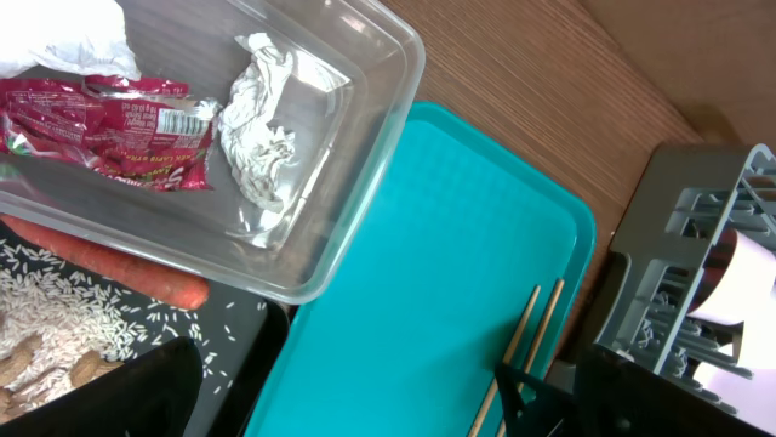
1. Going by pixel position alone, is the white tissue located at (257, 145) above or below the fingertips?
above
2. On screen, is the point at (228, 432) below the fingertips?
yes
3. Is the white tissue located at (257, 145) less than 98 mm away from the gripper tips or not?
no
